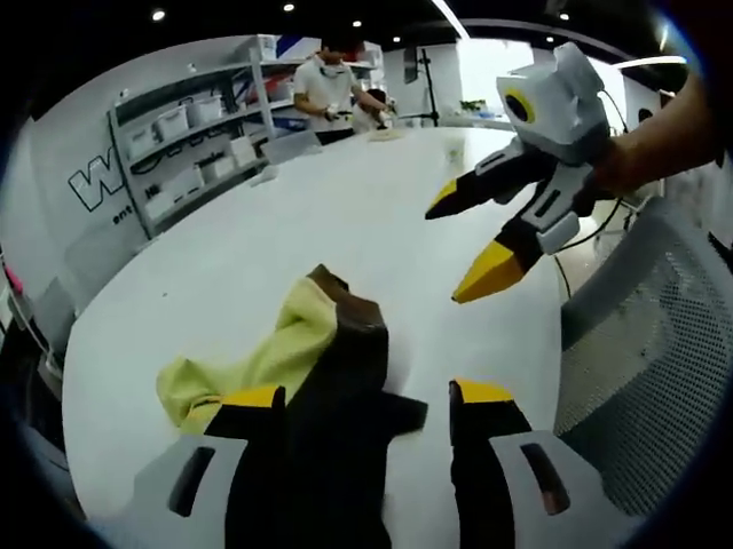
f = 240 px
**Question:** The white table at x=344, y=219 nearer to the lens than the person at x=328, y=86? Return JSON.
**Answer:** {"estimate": true}

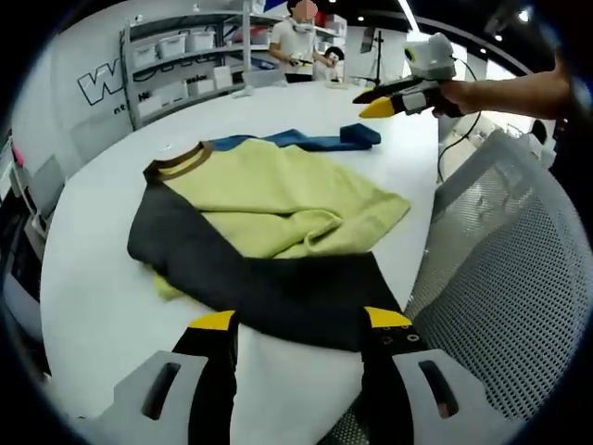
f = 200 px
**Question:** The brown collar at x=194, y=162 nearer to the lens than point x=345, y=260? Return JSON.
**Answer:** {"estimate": false}

